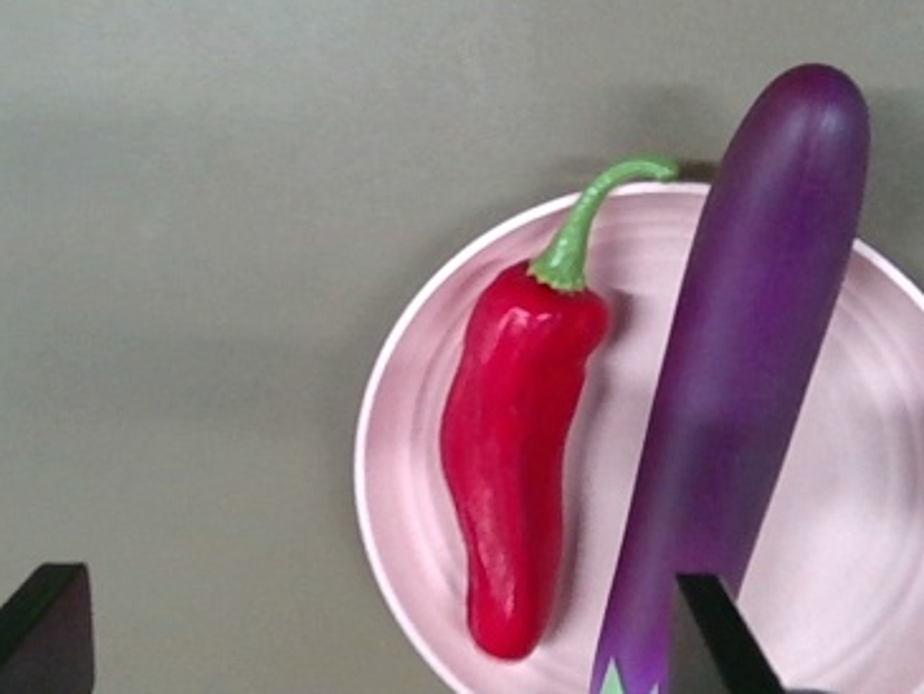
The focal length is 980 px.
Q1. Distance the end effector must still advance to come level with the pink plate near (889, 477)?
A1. 0.146 meters.

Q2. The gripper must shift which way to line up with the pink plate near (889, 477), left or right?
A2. Right.

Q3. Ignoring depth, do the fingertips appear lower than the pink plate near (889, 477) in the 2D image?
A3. Yes.

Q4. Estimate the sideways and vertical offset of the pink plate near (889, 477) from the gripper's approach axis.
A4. 0.152 meters right, then 0.020 meters down.

